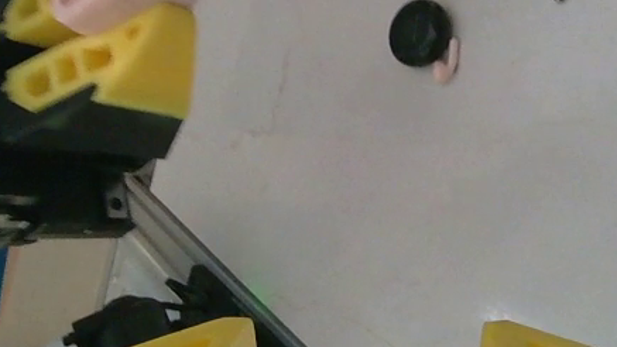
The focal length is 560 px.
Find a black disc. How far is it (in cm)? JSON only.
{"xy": [421, 26], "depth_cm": 38.7}
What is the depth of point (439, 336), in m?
0.384
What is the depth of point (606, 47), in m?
0.317
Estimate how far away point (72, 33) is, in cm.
19.5
